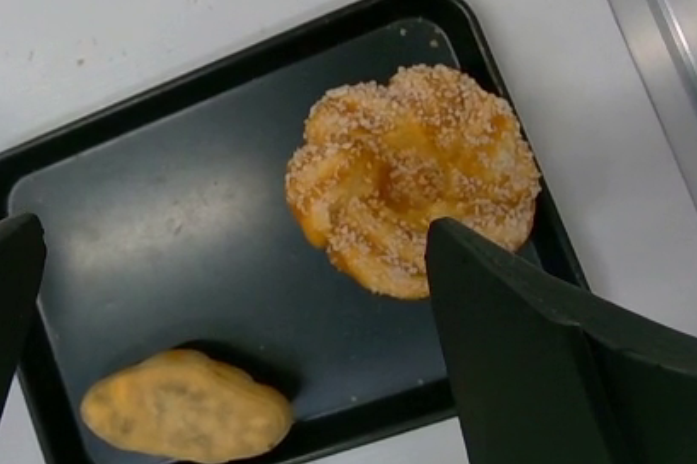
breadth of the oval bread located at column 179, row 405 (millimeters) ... 63
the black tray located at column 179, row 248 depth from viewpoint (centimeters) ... 42.7
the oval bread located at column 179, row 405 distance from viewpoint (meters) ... 0.386
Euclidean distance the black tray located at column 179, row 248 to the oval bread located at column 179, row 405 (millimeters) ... 94
